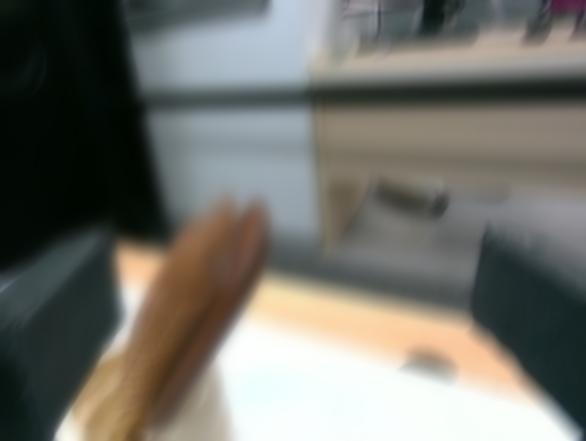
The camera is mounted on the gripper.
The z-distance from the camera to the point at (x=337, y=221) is 1.71 m.
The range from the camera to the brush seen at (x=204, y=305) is 0.17 m.
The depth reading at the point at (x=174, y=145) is 1.66 m.
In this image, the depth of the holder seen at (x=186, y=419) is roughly 0.22 m.
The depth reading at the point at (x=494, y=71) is 1.07 m.
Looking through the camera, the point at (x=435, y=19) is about 1.54 m away.
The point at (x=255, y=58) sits 1.34 m from the camera.
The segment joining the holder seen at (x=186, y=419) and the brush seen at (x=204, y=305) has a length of 0.09 m.
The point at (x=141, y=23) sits 1.45 m from the camera.
